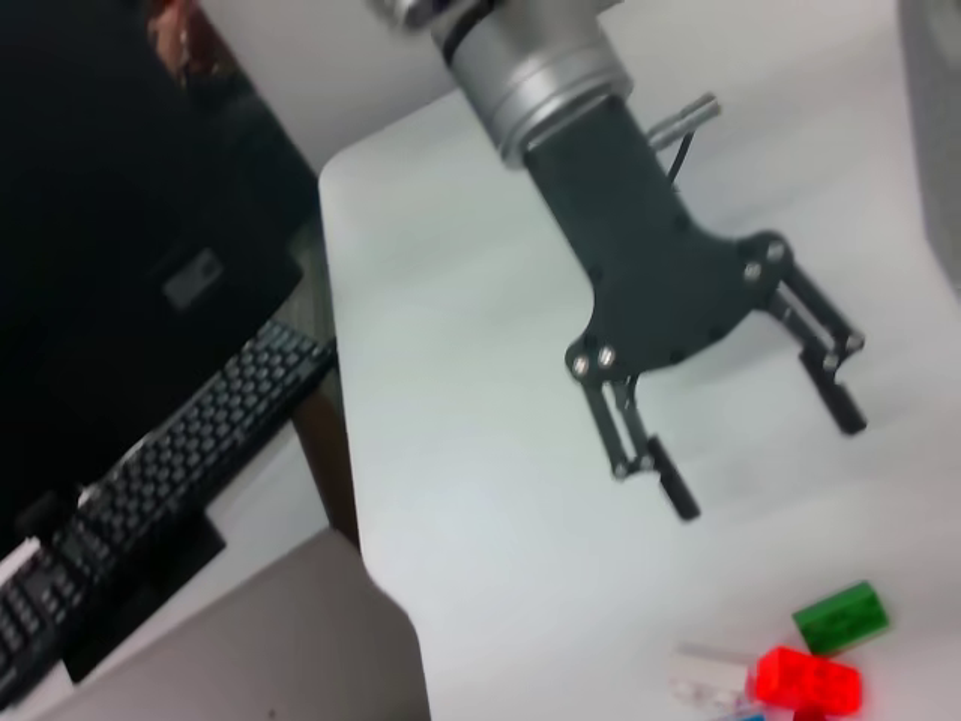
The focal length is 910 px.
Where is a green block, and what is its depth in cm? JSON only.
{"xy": [841, 616], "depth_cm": 34.7}
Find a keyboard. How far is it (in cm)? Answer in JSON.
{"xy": [152, 497], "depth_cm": 85.8}
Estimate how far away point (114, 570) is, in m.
0.819
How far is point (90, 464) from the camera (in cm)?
78.5
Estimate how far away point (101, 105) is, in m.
0.649
